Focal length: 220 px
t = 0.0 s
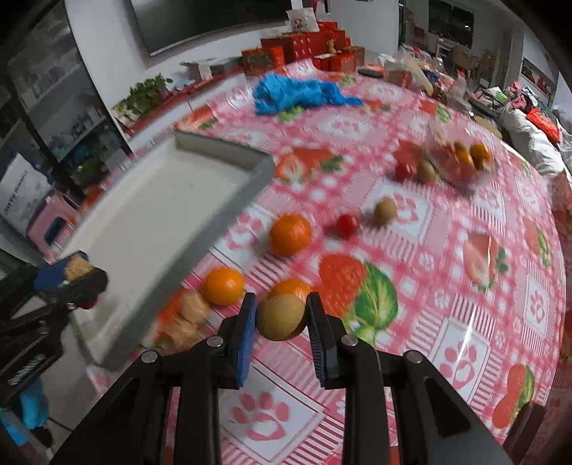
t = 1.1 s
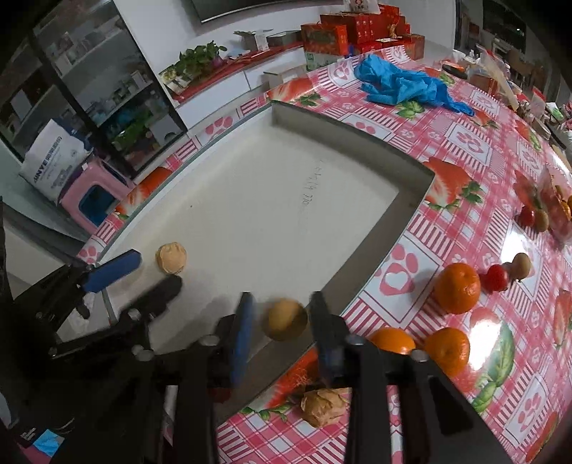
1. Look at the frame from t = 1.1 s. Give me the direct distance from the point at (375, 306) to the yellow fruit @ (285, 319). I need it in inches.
3.1
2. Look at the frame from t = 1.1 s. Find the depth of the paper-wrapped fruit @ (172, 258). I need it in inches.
6.7
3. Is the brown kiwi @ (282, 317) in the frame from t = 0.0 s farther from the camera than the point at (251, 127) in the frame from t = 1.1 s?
nope
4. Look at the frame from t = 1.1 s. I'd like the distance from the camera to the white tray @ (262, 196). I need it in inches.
8.2
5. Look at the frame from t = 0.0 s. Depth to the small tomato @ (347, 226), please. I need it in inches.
7.5
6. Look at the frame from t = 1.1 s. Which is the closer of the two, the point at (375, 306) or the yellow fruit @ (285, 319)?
yellow fruit @ (285, 319)
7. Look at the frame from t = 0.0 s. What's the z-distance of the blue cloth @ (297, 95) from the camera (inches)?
13.0
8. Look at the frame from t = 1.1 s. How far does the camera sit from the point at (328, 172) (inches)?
8.1
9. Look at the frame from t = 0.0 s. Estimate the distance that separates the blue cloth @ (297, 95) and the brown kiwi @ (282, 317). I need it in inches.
15.1
